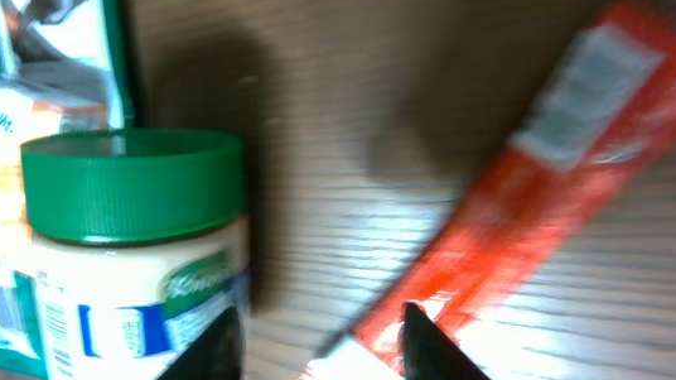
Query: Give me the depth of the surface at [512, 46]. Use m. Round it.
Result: Approx. 0.12 m.
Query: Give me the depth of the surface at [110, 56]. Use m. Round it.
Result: Approx. 0.15 m.
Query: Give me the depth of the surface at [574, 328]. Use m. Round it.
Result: Approx. 0.13 m.
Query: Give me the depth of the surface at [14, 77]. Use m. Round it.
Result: Approx. 0.17 m.
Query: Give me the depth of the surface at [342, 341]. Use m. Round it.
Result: Approx. 0.16 m.
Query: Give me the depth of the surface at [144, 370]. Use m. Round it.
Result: Approx. 0.11 m.
